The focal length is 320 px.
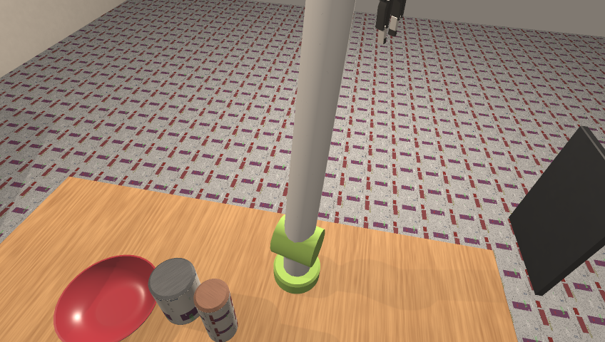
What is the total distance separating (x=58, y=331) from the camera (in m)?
0.528

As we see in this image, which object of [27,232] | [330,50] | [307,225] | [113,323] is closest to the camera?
[330,50]

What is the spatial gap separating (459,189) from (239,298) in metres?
1.724

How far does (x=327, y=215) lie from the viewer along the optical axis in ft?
5.843

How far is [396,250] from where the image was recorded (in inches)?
27.84

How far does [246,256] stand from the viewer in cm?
68.3

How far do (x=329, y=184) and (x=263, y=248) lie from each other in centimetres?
127.7

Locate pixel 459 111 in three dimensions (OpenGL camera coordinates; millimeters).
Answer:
(1252, 476, -2584)

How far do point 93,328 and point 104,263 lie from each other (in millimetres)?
112

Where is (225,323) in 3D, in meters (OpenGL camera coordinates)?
(-0.122, -0.244, -0.515)

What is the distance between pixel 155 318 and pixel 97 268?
15.3cm

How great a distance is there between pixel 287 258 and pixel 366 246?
20.9cm

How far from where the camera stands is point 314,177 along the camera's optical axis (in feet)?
1.525

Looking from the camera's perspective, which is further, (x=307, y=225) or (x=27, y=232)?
(x=27, y=232)

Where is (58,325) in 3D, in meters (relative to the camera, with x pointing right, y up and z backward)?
(-0.406, -0.256, -0.537)

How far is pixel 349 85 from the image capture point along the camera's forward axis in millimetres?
2812

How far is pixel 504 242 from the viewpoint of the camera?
1.696 meters

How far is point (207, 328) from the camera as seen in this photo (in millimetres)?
521

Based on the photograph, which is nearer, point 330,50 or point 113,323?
point 330,50

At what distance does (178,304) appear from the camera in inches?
20.57

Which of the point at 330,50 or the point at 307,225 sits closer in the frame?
the point at 330,50

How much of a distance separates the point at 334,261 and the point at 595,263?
1.712 meters

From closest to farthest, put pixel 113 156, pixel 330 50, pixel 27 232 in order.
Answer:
pixel 330 50, pixel 27 232, pixel 113 156
